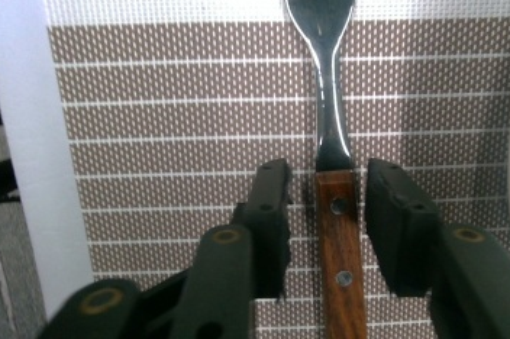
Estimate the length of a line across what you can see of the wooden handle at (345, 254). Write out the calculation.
True span ≈ 1.1 cm
Endpoints: (321, 256), (360, 253)
Span in the image = sqrt((360 - 321)^2 + (256 - 253)^2) = 39 px
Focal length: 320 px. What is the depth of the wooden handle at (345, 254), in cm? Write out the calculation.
Depth = focal length * true span / span in the image = 320 * 1.1 / 39 = 9.0 cm
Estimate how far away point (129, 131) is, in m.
0.109
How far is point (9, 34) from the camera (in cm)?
10.1
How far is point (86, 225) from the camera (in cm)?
11.7
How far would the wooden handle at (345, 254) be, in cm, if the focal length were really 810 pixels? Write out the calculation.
Depth = focal length * true span / span in the image = 810 * 1.1 / 39 = 22.8 cm
